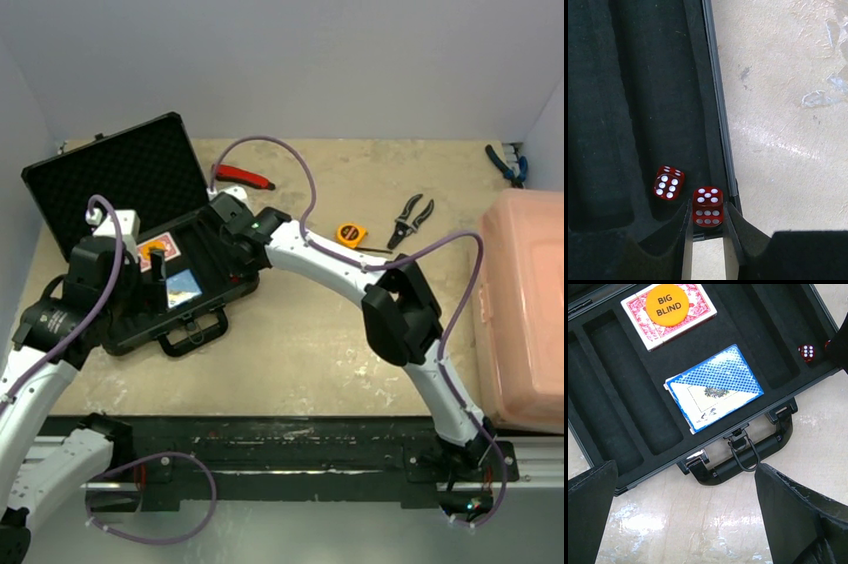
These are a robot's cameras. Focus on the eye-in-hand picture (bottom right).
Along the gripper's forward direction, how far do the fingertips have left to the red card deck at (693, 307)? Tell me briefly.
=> 210 mm forward.
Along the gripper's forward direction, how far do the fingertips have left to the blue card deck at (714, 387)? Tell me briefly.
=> 137 mm forward.
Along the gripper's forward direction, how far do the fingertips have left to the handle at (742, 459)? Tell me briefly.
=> 100 mm forward.
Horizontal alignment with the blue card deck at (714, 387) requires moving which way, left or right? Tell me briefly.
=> Right.
